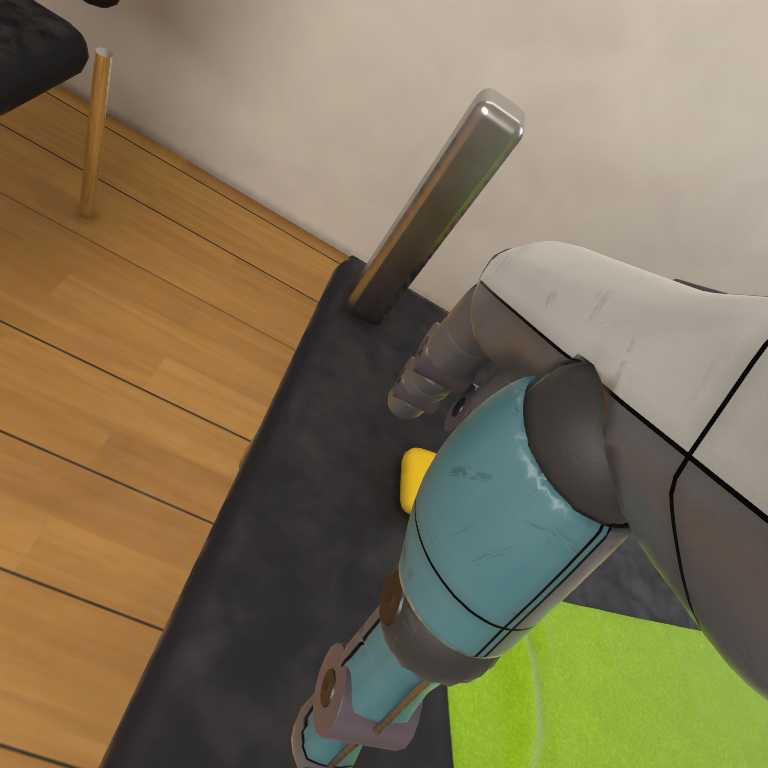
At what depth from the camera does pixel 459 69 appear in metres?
1.508

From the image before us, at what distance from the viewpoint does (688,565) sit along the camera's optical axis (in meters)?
0.074

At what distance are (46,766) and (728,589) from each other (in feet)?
3.894

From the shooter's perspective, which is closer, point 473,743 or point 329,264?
point 473,743

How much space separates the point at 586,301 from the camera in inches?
4.08

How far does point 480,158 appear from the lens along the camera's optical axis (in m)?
0.475

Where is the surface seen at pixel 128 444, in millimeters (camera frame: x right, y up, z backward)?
(-589, -139, -1247)

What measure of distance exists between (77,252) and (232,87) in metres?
0.698

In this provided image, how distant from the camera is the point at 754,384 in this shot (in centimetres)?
7.1

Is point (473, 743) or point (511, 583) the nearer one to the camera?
point (511, 583)

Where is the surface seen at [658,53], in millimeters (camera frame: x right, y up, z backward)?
(704, 848, -1389)

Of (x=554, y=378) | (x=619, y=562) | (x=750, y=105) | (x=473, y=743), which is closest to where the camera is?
(x=554, y=378)

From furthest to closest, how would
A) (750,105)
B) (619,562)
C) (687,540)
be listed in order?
(750,105)
(619,562)
(687,540)

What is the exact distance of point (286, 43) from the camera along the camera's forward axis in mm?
1552

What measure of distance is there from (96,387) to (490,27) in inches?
53.38

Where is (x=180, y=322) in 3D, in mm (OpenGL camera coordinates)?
(-564, 170, -1500)

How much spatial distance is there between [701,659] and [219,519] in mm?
544

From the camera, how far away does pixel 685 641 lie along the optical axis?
1.970ft

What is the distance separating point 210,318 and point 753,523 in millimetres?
1602

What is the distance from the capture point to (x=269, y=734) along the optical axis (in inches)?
14.31

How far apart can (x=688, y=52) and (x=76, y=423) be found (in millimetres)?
1742

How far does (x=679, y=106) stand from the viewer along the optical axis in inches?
57.59

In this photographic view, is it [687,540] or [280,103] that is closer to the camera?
[687,540]
